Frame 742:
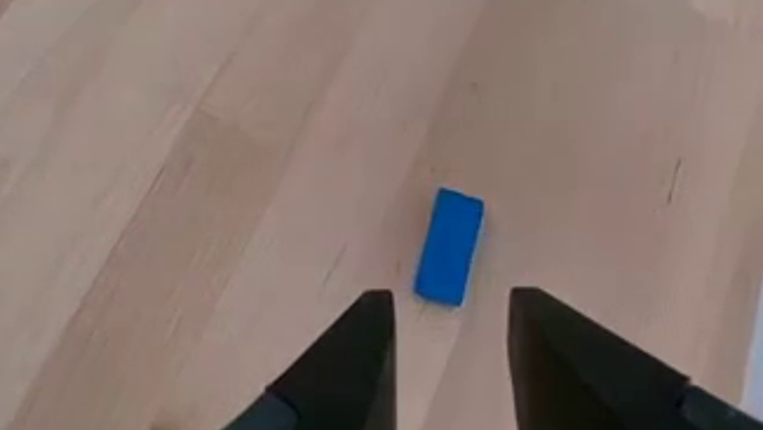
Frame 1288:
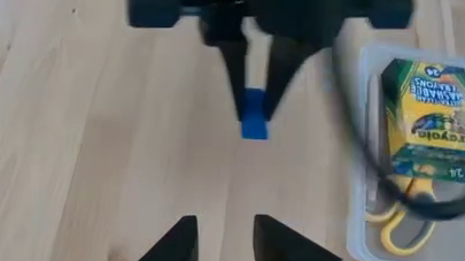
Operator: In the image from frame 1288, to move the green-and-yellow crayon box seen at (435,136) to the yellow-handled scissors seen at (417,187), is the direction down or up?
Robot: down
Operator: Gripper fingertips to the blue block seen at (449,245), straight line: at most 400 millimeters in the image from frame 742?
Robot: yes
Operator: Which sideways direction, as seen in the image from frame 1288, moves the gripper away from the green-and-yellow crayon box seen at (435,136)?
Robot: left
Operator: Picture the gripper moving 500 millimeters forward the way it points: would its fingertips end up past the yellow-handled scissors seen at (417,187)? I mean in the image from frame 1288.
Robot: yes
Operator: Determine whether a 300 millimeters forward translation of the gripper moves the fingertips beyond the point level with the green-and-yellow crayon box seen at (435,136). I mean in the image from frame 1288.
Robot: yes
